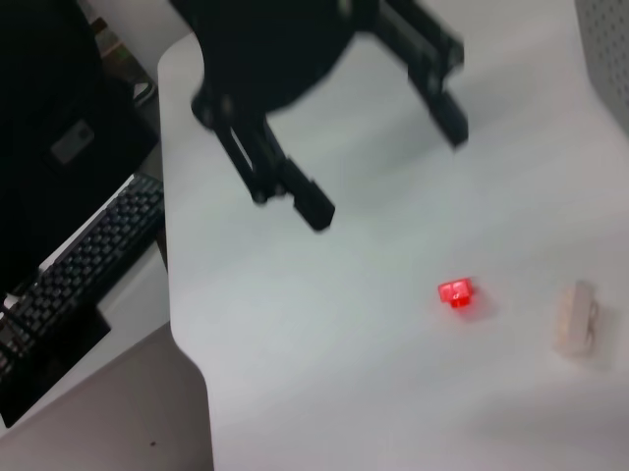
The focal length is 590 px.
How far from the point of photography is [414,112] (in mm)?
428

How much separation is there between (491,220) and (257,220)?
17.4cm

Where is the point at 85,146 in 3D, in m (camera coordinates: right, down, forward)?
(-0.279, -0.110, 0.711)

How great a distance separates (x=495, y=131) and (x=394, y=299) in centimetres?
13.0

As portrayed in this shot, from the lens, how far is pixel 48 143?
0.677 metres

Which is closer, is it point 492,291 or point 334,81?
point 492,291

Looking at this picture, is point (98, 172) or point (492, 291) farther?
point (98, 172)

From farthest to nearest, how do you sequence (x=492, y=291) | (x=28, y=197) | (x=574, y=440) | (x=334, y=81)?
(x=28, y=197) → (x=334, y=81) → (x=492, y=291) → (x=574, y=440)

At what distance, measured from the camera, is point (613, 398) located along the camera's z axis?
26.3 cm

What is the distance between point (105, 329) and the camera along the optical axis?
29.25 inches

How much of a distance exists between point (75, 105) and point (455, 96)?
0.461 meters

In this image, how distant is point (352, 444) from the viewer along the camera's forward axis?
30.6 cm

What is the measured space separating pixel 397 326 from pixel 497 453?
0.284 feet

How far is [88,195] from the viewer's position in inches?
29.12

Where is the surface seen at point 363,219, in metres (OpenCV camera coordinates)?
(0.028, -0.013, 0.391)

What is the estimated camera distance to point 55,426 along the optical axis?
0.740 meters

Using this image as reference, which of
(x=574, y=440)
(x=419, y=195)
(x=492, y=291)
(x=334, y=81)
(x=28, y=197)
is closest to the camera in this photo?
(x=574, y=440)

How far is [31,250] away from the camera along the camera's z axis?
715mm

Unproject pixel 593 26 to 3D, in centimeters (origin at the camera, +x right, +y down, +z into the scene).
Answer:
(13.8, -10.8, 30.4)

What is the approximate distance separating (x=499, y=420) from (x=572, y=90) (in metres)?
0.213

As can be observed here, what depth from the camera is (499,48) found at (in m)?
0.426

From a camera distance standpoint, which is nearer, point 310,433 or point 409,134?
point 310,433

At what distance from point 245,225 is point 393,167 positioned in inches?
4.67
